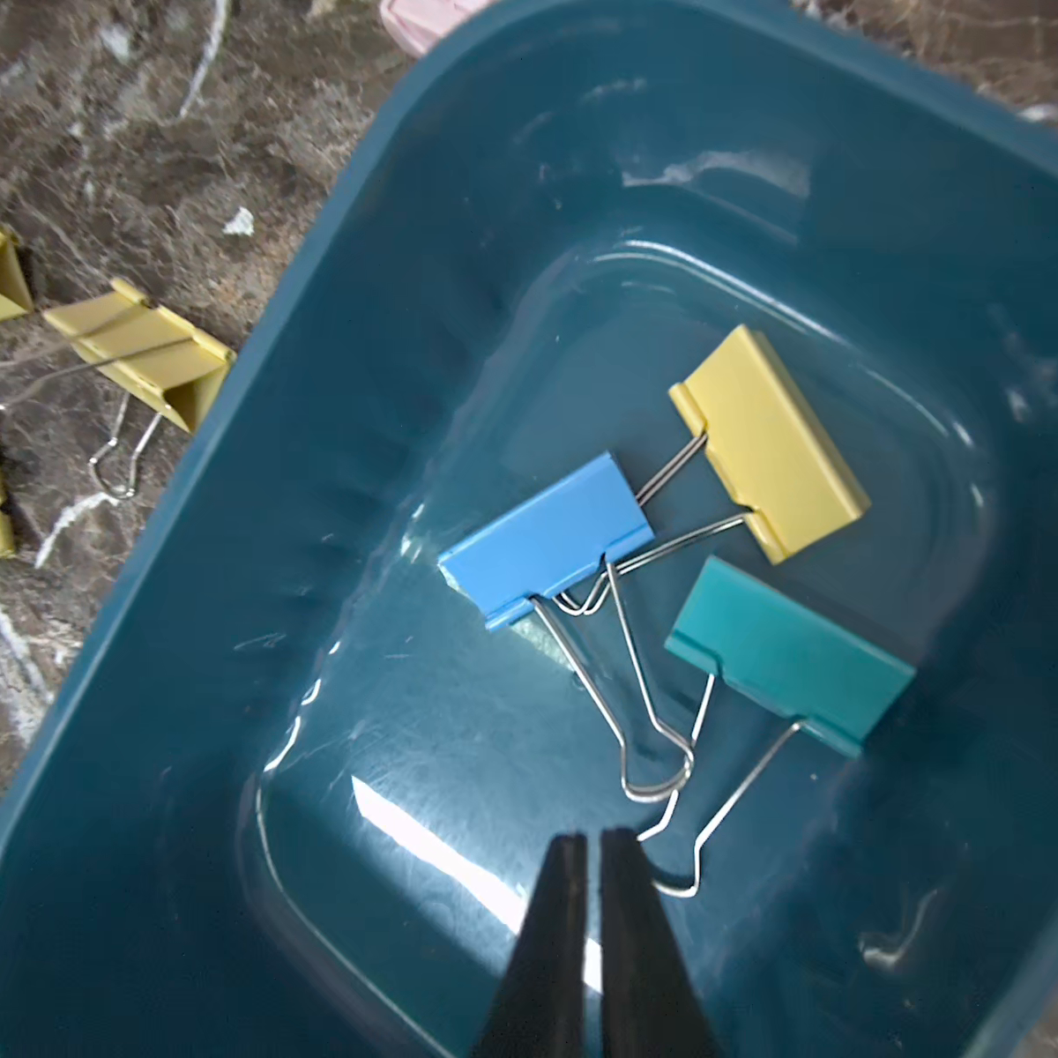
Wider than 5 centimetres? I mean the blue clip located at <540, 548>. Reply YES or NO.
NO
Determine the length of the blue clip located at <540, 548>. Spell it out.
five centimetres
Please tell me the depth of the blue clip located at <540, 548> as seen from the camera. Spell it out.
fifteen centimetres
